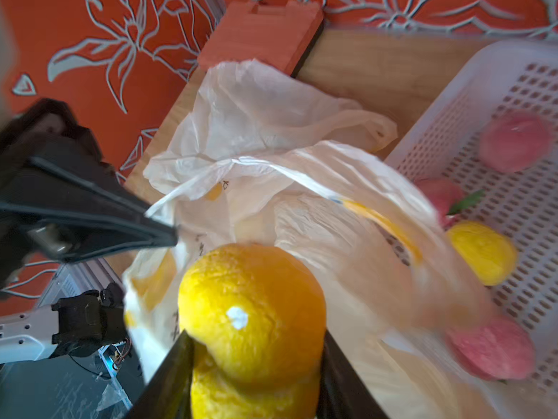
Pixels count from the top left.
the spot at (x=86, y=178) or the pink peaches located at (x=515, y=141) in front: the spot at (x=86, y=178)
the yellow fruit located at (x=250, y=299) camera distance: 73 mm
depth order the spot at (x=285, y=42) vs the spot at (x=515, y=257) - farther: the spot at (x=285, y=42)
